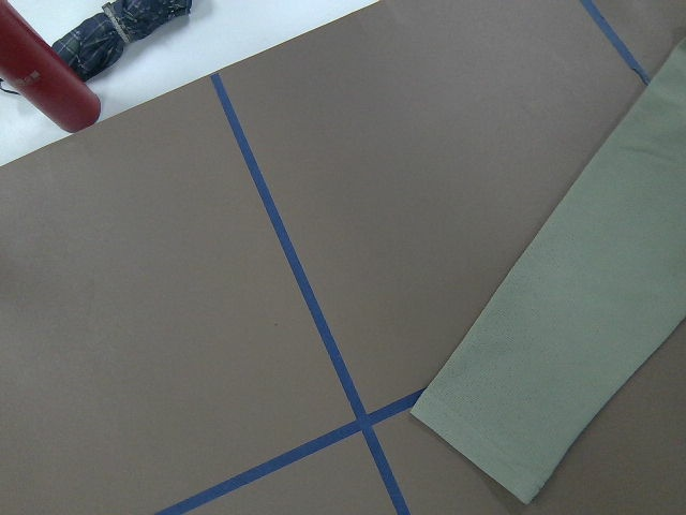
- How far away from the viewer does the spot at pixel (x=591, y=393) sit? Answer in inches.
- about 16.9 inches
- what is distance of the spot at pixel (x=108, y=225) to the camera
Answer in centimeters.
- about 51.0 centimeters
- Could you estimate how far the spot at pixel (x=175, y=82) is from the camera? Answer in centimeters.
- about 65.5 centimeters
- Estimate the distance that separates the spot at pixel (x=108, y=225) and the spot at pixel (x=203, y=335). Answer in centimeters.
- about 15.6 centimeters
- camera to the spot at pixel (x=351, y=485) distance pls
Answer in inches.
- about 16.8 inches
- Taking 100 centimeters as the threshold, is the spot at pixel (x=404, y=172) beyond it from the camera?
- no
